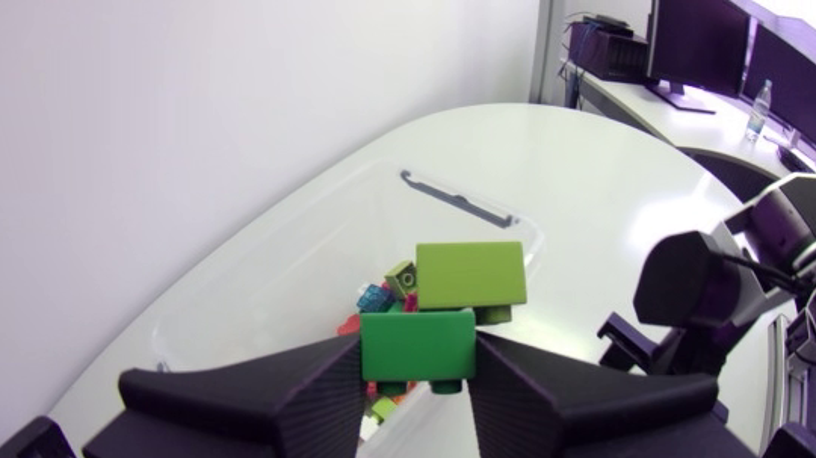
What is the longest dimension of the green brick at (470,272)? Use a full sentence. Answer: At its longest, the green brick at (470,272) measures roughly 0.030 metres.
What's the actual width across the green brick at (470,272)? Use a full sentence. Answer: Measured across, the green brick at (470,272) comes to 0.017 metres.
